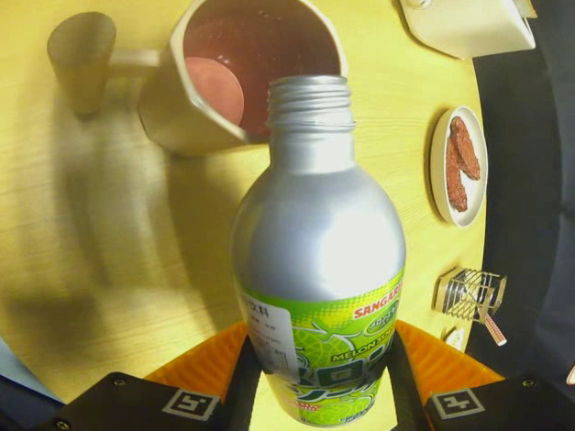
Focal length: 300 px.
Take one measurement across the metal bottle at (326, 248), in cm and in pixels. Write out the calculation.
Actual span ≈ 5.6 cm
Opposite edges: (234, 274), (402, 227)
Span in pixels = √((402 − 234)² + (274 − 227)²) = 174 px
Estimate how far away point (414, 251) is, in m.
0.385
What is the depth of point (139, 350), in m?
0.179
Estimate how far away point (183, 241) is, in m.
0.204
